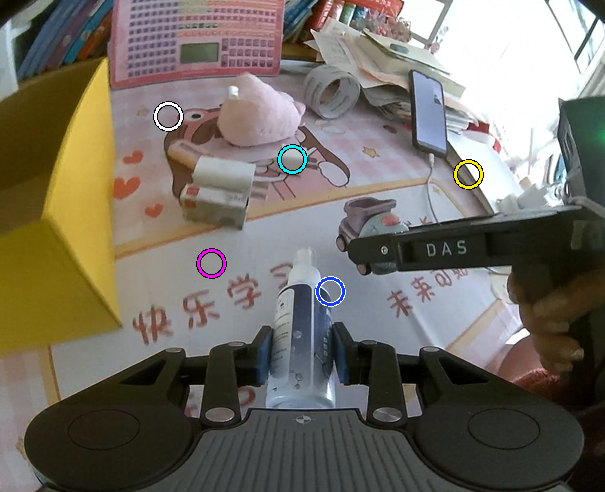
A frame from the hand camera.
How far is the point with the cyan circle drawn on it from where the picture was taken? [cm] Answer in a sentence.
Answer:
The camera depth at the point with the cyan circle drawn on it is 29 cm.
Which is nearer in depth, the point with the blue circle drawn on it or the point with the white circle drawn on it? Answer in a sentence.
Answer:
The point with the blue circle drawn on it and the point with the white circle drawn on it differ in depth, and the closer of them is the point with the blue circle drawn on it.
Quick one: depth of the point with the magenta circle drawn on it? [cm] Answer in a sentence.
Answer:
The point with the magenta circle drawn on it sits 22 cm from the camera.
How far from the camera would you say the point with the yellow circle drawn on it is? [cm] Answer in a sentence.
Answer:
The camera depth at the point with the yellow circle drawn on it is 42 cm.
